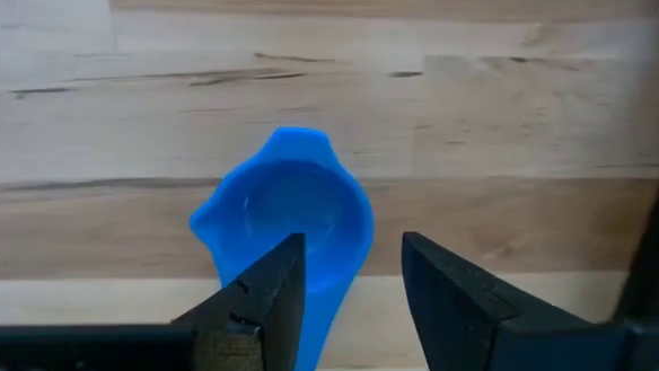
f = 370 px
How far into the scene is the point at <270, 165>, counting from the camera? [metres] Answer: 0.113
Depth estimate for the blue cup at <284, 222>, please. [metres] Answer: 0.134
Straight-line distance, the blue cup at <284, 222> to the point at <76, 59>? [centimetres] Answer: 8.8
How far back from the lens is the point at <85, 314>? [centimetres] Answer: 15.4
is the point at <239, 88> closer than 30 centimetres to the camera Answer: yep
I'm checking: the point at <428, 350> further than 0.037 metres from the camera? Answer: yep
